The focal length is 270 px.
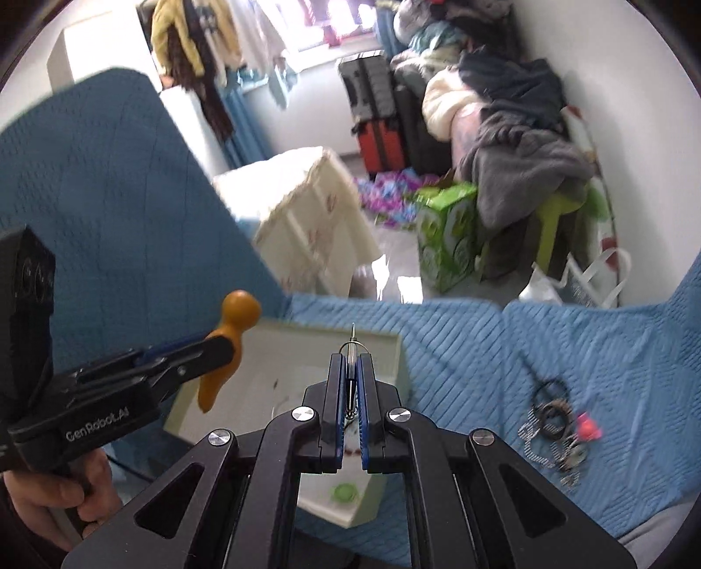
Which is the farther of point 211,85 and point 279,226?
point 211,85

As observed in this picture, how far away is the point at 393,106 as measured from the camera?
1.187 meters

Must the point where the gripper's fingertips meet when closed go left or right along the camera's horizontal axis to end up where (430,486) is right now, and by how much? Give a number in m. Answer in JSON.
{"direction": "right", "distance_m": 0.018}

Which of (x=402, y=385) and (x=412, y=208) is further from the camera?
(x=412, y=208)

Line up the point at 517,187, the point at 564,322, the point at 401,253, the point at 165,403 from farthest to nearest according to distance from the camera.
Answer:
the point at 401,253 > the point at 517,187 > the point at 564,322 > the point at 165,403

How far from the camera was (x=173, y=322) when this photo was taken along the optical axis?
0.926 ft

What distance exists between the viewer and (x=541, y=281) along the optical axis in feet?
1.634

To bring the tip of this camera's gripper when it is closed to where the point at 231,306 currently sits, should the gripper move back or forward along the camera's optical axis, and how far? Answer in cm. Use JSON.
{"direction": "forward", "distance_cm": 3.1}

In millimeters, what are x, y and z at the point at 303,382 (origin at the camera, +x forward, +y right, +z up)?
(360, -63, -128)

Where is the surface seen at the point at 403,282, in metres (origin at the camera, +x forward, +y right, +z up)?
(1.017, 0.211, 0.033)

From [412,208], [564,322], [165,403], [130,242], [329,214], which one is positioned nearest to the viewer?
[130,242]

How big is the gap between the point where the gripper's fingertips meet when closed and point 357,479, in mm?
214

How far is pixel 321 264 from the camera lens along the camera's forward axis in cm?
65.8

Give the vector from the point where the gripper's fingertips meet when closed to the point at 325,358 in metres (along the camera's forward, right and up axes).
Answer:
(0.205, -0.030, -0.048)

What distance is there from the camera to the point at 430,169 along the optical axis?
131.4cm

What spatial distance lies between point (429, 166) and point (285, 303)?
3.999 ft

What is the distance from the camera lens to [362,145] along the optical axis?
1421 millimetres

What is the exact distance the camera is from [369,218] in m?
1.357

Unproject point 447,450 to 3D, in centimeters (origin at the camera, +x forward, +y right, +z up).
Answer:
(6.2, 2.8, -4.4)

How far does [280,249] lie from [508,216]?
0.543 m

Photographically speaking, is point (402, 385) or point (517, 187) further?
point (517, 187)

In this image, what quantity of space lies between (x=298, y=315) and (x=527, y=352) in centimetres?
36.1

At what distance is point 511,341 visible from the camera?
0.306 meters

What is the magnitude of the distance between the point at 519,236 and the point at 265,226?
0.790m

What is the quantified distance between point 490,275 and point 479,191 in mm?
319

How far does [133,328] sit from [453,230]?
79.6 cm

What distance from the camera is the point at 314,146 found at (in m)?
2.117
